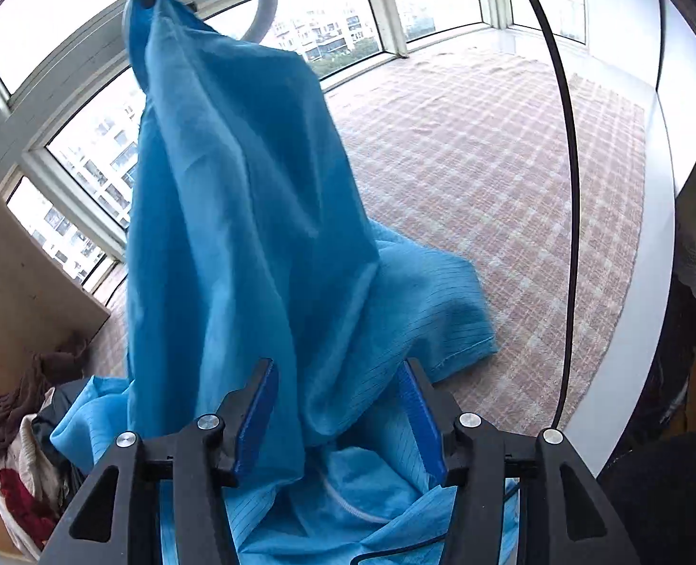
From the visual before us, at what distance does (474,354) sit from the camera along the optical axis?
224 mm

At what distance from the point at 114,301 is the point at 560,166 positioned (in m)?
0.807

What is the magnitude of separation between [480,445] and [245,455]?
0.062 meters

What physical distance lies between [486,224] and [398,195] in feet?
0.400

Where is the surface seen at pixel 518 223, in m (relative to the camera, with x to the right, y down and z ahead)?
(0.207, -0.072, 0.308)

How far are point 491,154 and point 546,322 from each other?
0.271 metres

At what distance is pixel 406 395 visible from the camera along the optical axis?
0.099m

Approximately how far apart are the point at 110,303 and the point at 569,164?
2.756ft

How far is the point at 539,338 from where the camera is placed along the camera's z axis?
0.778 feet

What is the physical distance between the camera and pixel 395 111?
1.637ft

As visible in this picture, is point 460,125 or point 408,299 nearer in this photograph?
point 408,299

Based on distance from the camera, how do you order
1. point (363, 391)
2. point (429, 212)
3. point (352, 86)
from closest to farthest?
1. point (363, 391)
2. point (429, 212)
3. point (352, 86)

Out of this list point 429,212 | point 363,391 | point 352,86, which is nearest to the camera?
point 363,391

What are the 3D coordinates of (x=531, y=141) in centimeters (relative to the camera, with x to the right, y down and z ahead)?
(30.6, -23.4, 37.2)

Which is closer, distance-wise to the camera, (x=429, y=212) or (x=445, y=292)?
(x=445, y=292)

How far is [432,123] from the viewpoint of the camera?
1.475ft

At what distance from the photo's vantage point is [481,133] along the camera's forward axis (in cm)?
40.7

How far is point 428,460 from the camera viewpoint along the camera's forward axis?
70mm

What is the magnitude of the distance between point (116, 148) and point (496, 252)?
2.274ft

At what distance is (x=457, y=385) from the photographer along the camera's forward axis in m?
0.238

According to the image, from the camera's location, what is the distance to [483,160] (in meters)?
0.376

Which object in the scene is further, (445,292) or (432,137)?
(432,137)

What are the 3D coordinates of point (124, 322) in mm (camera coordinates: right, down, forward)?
(-382, 68, 390)
